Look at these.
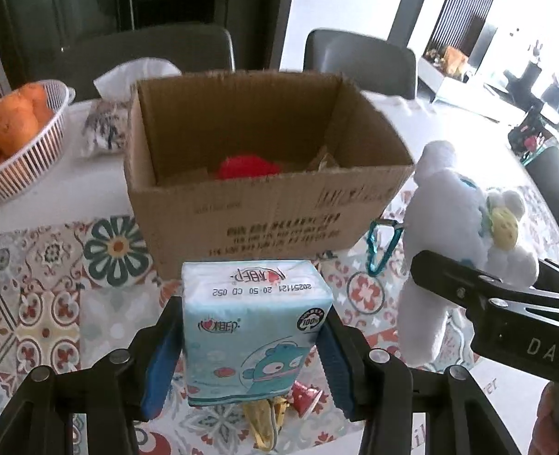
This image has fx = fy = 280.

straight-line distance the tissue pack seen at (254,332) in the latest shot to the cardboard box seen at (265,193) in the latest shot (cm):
12.0
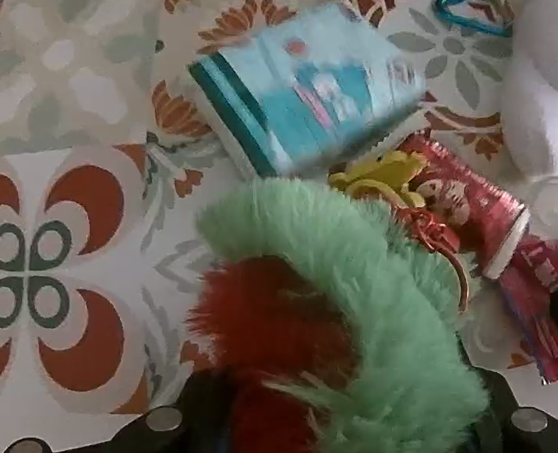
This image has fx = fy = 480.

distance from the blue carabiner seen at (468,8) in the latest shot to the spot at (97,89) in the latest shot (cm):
18.9
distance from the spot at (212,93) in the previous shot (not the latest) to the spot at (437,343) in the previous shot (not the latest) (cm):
28.6
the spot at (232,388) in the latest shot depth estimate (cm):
8.6
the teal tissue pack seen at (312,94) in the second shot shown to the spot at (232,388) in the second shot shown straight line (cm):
10.4
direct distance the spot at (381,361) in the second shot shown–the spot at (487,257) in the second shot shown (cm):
10.7
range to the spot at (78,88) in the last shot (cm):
19.0
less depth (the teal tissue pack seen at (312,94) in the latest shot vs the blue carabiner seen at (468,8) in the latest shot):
teal tissue pack
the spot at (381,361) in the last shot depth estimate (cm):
7.2
